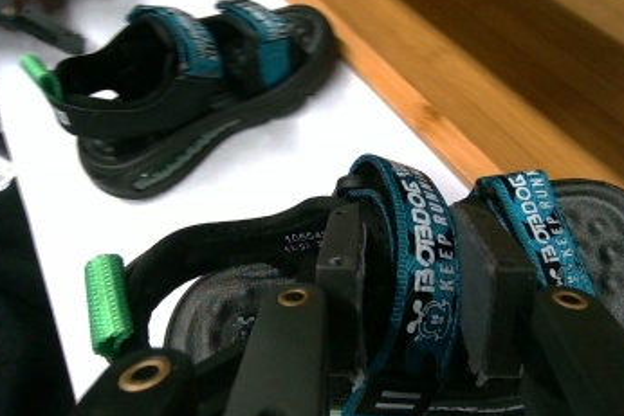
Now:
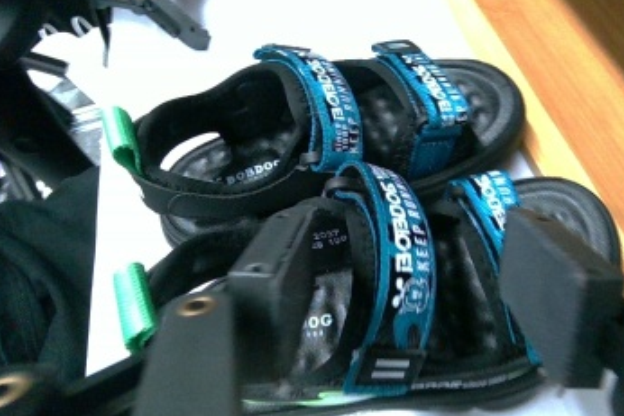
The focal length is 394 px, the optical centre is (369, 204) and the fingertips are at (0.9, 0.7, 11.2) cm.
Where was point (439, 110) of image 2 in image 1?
[265, 27]
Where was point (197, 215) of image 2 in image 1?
[111, 133]
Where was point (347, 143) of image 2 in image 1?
[205, 52]
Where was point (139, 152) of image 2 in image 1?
[59, 82]
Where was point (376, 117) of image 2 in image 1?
[228, 53]
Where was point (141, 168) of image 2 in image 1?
[62, 95]
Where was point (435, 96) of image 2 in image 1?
[261, 19]
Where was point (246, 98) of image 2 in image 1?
[130, 56]
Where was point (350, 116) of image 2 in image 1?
[205, 36]
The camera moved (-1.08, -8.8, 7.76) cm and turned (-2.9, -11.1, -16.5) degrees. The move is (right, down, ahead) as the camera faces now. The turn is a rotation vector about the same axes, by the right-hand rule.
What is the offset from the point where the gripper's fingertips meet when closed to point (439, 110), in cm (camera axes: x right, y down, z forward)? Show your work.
Match in image 1: (265, 27)
Lens distortion: small
With the camera's turn undone = (265, 27) rotated by (2.9, 11.1, 16.5) degrees = (398, -5)
Parallax in y = -5 - 110 = -115 px
Pixels from centre = -5 - 204 = -209 px
Depth = (focal length × move down - pixels from centre × move ahead) / parallax = (394 × (-8.8) - (-209) × 7.76) / (-115) = (-3467.2 - (-1621.84)) / (-115) = -1845.36 / (-115) = 16.0 cm
Right of the camera = (x - centre x) × depth / focal length = (439 - 369) × 16.0 / 394 = 2.8 cm
Down from the camera = (y - centre y) × depth / focal length = (110 - 204) × 16.0 / 394 = -3.8 cm
From the fingertips = (right, down, depth) - fingertips = (2.8, -3.8, 16.0) - (0.9, 0.7, 11.2) = (1.9, -4.5, 4.8) cm
Is that point where the fingertips would close? no
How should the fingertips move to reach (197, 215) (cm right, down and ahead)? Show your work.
Match in image 1: (111, 133)
Lens distortion: small
With the camera's turn undone = (111, 133) rotated by (2.9, 11.1, 16.5) degrees = (235, 65)
Parallax in y = 65 - 215 = -150 px
Pixels from centre = 65 - 204 = -139 px
Depth = (focal length × move down - pixels from centre × move ahead) / parallax = (394 × (-8.8) - (-139) × 7.76) / (-150) = (-3467.2 - (-1078.64)) / (-150) = -2388.56 / (-150) = 15.9 cm
Right of the camera = (x - centre x) × depth / focal length = (197 - 369) × 15.9 / 394 = -6.9 cm
Down from the camera = (y - centre y) × depth / focal length = (215 - 204) × 15.9 / 394 = 0.4 cm
From the fingertips = (right, down, depth) - fingertips = (-6.9, 0.4, 15.9) - (0.9, 0.7, 11.2) = (-7.8, -0.3, 4.7) cm
Is that point where the fingertips would close? no
